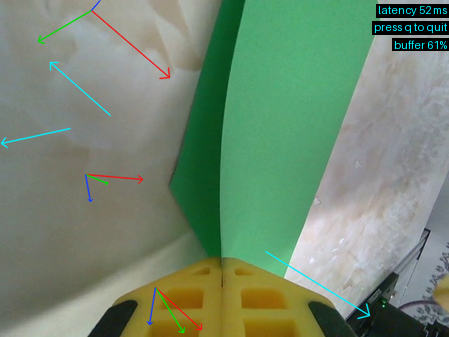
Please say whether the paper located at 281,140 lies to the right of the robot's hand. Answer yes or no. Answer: yes
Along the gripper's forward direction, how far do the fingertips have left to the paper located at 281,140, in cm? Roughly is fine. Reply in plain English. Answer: Around 4 cm forward.
